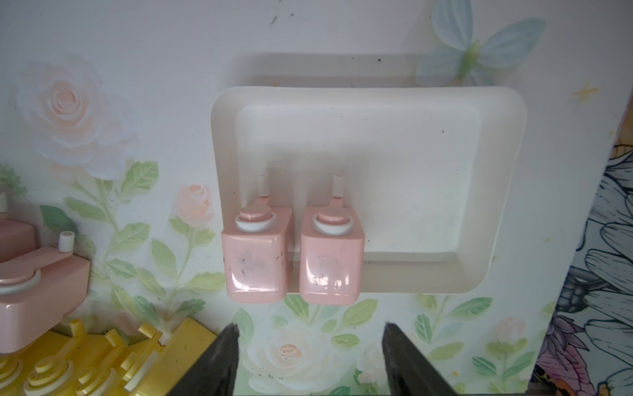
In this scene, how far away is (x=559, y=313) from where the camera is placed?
348mm

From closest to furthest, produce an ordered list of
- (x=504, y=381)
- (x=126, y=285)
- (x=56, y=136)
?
(x=56, y=136), (x=126, y=285), (x=504, y=381)

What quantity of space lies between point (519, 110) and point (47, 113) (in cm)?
45.3

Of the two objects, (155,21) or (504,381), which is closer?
(155,21)

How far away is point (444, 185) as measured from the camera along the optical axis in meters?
0.246

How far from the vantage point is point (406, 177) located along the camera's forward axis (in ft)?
0.797

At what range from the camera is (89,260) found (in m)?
0.277

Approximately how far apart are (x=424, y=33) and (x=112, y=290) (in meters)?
0.452

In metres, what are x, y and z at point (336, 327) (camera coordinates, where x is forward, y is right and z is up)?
(0.302, 0.035, -0.153)

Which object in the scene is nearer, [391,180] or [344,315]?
[391,180]

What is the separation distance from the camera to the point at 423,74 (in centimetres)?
21.7

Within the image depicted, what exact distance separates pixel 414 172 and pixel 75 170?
37.3 cm

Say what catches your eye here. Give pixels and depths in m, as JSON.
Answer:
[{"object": "white storage box", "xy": [393, 102], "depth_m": 0.219}]

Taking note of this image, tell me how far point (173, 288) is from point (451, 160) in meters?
0.362

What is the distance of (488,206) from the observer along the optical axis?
0.228 meters

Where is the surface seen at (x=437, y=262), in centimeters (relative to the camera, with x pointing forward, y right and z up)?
(27.1, 15.4, -6.4)

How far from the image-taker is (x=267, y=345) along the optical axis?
312 millimetres

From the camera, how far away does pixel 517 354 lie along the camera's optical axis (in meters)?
0.319
